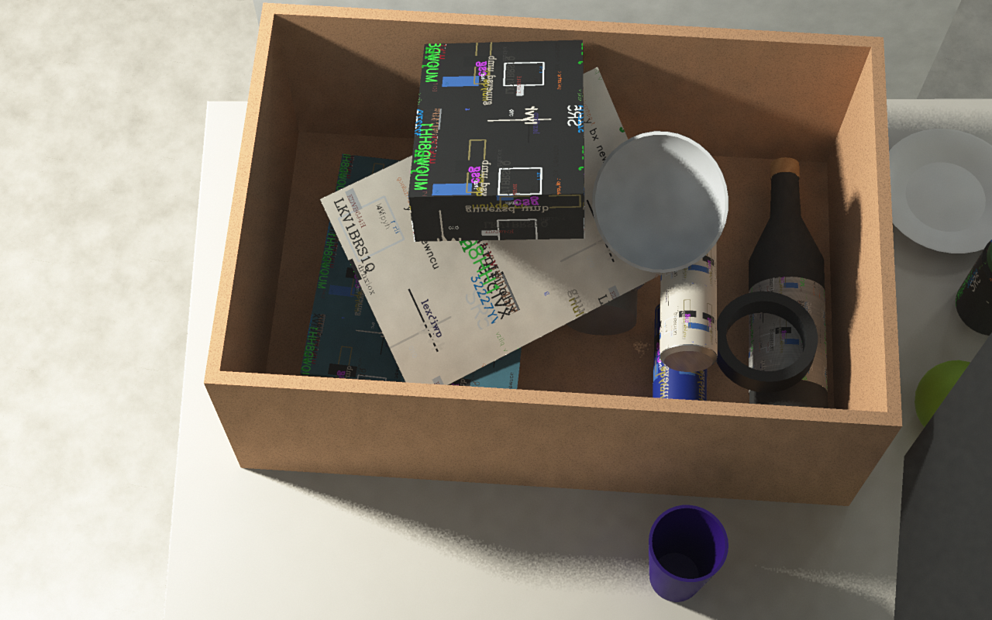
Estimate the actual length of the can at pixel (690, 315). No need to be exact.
0.1 m.
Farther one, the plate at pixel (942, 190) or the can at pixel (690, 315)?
The plate.
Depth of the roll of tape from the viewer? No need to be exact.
1.5 m.
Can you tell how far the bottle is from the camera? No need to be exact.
1.5 m.
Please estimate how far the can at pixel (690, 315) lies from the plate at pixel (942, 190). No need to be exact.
0.4 m.
